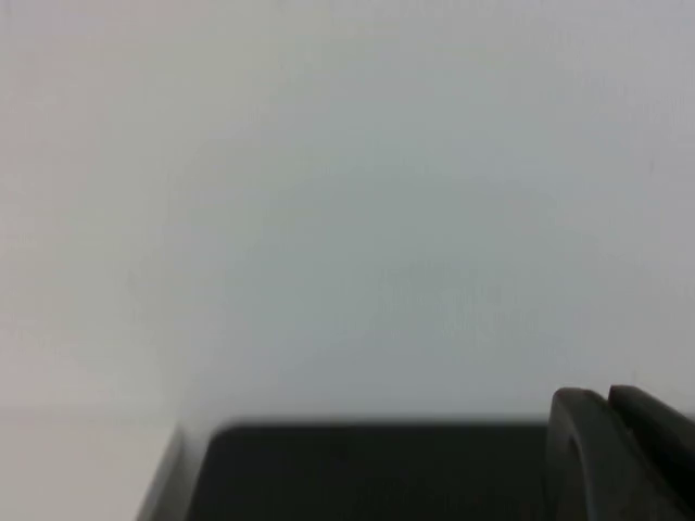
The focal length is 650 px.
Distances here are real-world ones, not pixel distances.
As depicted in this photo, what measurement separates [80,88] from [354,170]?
0.802ft

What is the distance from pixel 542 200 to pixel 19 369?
0.542 meters

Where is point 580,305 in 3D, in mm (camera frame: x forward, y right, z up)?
(632, 227, -35)

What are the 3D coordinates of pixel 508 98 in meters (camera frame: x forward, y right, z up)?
(0.559, 0.140, 0.145)

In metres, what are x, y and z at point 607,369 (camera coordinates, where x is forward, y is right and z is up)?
(0.659, 0.263, -0.100)

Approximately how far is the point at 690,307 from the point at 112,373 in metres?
0.572

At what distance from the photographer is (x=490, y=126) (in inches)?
22.37

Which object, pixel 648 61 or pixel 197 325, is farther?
pixel 197 325

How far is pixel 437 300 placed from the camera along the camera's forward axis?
633 millimetres

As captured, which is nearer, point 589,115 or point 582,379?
point 589,115

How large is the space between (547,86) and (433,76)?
0.096 meters

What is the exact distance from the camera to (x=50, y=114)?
574 mm

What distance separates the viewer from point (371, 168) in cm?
58.5

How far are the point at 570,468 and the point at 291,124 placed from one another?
1.651 feet

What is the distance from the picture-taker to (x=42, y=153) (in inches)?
23.11

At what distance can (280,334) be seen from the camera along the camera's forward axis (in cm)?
65.2

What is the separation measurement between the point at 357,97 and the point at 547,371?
1.090 feet

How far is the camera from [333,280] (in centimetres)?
62.8

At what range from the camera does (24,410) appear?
2.282 ft

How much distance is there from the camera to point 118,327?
653 mm
